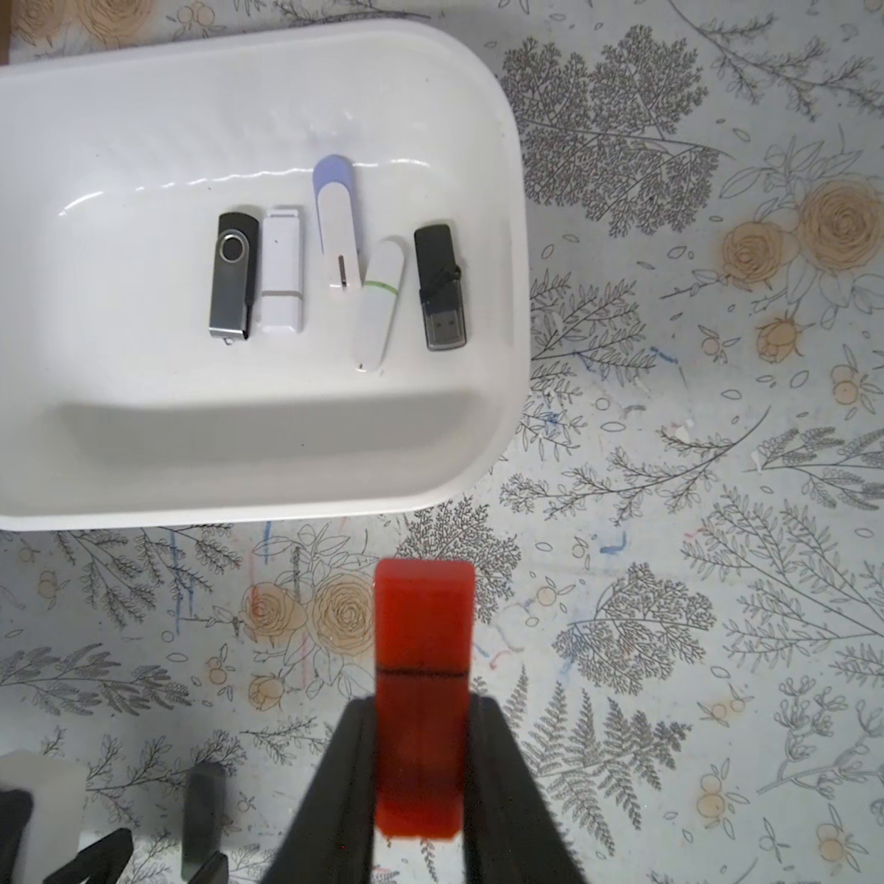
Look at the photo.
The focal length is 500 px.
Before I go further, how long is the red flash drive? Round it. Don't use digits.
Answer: Two inches
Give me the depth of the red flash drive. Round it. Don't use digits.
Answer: Three inches
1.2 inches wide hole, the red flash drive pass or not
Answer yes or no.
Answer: Yes
